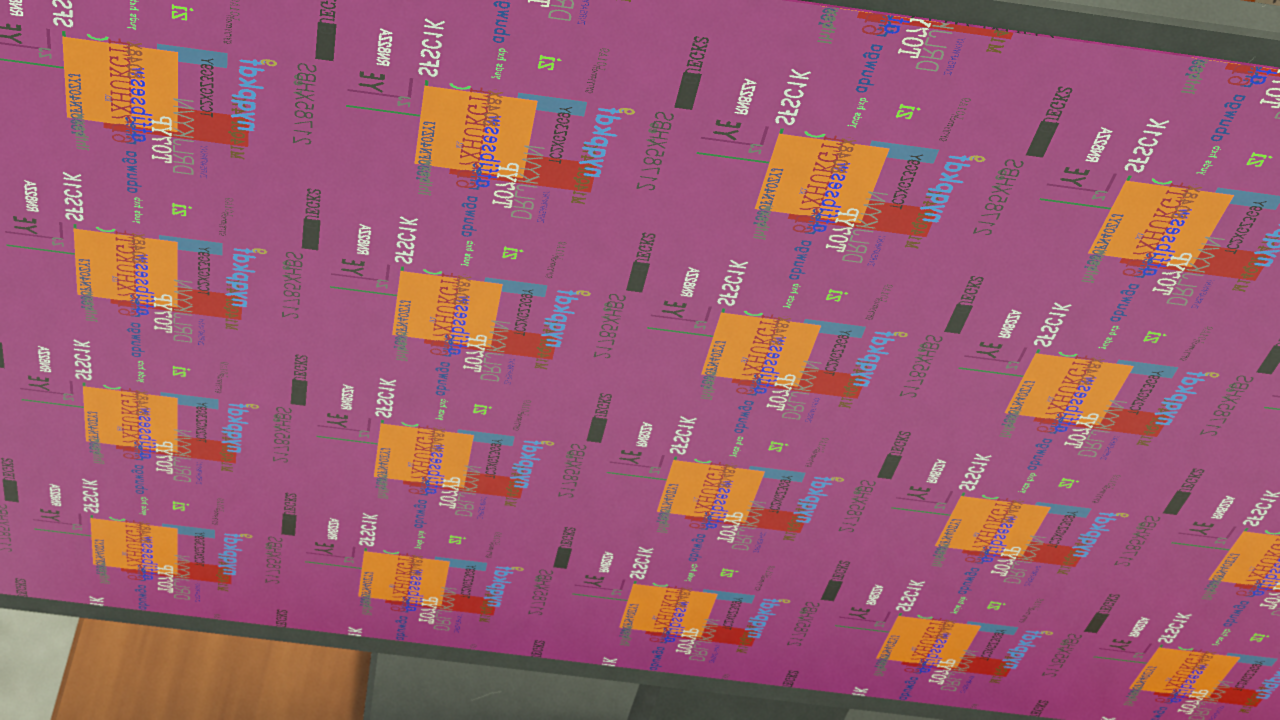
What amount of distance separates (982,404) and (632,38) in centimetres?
15.3

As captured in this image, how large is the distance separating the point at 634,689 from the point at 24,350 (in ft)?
1.02

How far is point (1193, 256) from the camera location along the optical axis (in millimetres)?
594

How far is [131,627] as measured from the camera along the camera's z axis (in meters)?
0.92

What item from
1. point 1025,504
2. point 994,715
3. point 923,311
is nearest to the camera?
point 923,311

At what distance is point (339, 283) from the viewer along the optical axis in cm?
62.6

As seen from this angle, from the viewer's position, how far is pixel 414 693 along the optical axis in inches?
35.73

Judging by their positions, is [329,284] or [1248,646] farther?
[1248,646]

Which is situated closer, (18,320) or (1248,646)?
(18,320)

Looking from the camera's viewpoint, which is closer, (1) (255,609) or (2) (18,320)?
(2) (18,320)

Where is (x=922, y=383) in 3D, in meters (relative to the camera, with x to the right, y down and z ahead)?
(0.063, 0.005, 0.647)

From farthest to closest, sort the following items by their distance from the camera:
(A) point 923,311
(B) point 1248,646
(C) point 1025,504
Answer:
(B) point 1248,646 > (C) point 1025,504 > (A) point 923,311

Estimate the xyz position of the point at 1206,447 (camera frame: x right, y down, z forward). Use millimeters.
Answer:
(130, 20, 664)

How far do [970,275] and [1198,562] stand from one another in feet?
0.48

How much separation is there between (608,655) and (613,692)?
0.436ft

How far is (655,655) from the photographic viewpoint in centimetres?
78.5

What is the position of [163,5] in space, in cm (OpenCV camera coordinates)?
(-9.0, -6.7, 54.3)

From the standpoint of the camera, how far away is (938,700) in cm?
79.8

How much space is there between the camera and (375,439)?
27.07 inches

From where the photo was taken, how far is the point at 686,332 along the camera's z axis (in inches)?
24.98

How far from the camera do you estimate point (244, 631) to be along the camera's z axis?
0.79 m

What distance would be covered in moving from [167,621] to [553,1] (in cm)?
31.0

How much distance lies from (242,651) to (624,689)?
12.2 cm
